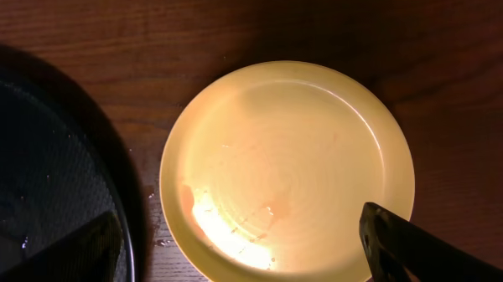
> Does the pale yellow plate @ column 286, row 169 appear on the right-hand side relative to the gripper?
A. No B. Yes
B
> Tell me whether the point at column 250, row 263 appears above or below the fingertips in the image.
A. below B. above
A
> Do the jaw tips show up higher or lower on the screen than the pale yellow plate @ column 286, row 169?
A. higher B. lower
B
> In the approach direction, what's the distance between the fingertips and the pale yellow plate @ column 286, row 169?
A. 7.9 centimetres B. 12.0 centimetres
B
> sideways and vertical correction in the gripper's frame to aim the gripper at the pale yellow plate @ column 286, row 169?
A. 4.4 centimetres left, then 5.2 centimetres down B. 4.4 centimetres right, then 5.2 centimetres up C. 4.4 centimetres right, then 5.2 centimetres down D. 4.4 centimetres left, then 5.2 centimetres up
C
